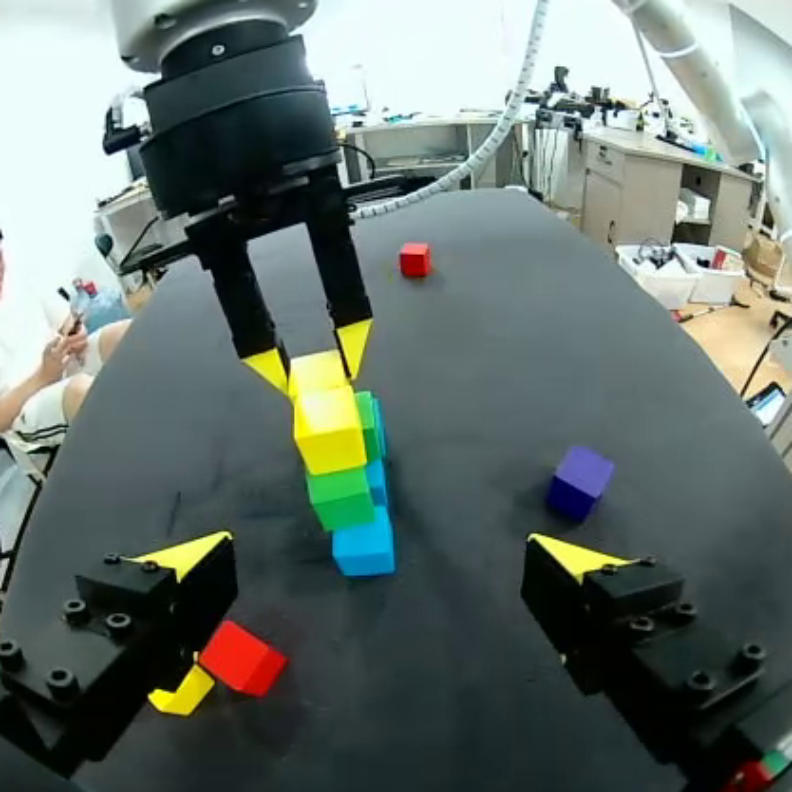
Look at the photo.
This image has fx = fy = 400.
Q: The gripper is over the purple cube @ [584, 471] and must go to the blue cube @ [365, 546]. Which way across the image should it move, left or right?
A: Left.
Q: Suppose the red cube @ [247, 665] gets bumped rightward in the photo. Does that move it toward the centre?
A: Yes.
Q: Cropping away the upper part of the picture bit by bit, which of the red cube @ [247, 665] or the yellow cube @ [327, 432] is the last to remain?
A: The red cube.
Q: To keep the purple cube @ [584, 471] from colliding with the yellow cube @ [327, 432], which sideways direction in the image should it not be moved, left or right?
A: Left.
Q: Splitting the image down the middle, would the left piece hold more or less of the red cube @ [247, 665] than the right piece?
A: More.
